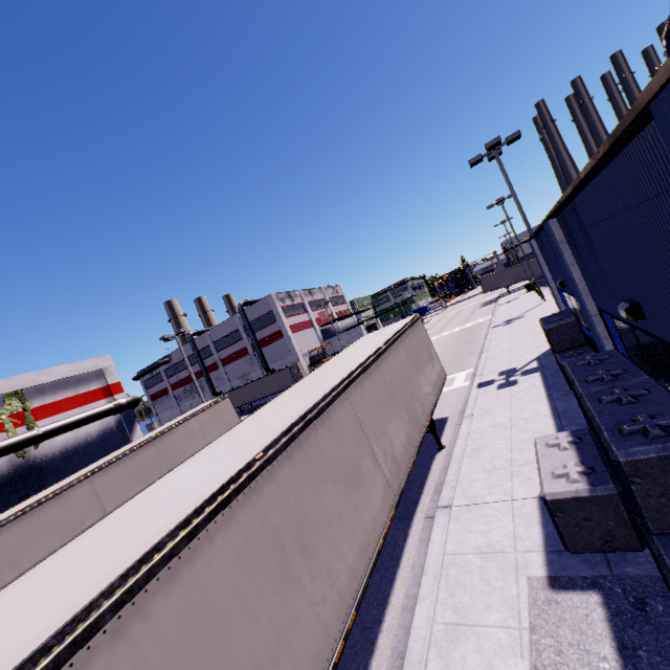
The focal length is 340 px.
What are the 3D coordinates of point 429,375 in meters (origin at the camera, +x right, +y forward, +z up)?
(3.35, 11.84, -1.42)

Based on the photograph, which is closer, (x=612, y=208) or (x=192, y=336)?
(x=612, y=208)

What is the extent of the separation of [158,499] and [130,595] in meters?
1.95

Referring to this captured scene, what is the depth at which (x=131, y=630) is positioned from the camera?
2812 millimetres

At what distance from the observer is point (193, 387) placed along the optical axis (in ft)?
212

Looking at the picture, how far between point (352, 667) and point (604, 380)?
6.13m

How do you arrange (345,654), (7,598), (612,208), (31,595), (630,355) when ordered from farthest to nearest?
(630,355) → (345,654) → (612,208) → (7,598) → (31,595)

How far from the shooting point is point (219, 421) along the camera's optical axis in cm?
1830

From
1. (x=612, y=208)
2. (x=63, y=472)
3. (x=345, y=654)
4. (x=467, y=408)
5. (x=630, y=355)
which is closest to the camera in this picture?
(x=612, y=208)

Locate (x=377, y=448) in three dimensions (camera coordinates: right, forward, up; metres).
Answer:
(0.90, 7.12, -2.42)

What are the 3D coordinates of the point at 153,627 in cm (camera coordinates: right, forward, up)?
(-159, 294, -257)

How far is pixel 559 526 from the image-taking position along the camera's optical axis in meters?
4.99

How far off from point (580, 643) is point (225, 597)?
4.22m

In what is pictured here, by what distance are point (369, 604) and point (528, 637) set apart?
288 cm

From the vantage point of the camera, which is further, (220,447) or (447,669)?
(220,447)

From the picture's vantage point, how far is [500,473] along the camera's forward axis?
772 centimetres

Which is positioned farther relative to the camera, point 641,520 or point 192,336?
point 192,336

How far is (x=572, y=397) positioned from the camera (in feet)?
32.4

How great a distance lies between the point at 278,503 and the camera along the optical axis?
178 inches

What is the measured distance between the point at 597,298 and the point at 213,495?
8802mm

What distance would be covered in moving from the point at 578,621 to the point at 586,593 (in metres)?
0.45

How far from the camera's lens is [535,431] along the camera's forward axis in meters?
8.87

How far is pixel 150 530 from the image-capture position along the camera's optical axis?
145 inches
